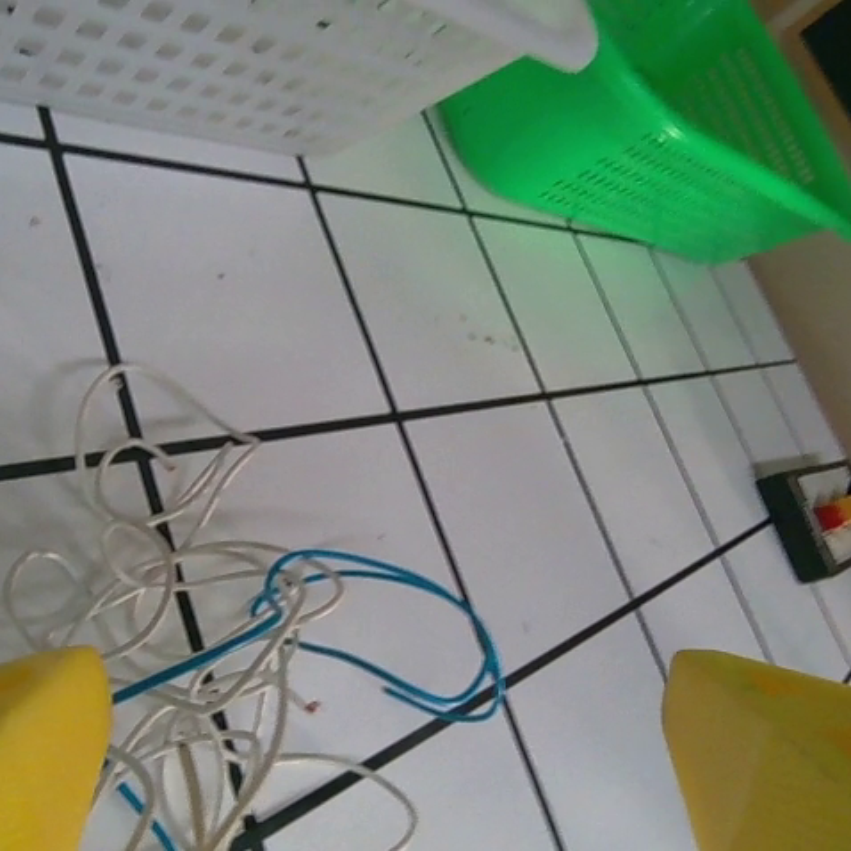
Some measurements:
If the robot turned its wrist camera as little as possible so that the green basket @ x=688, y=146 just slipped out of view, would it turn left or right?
left

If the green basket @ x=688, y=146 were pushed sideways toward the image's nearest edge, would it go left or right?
right

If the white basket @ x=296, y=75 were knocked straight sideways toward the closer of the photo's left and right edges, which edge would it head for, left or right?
left

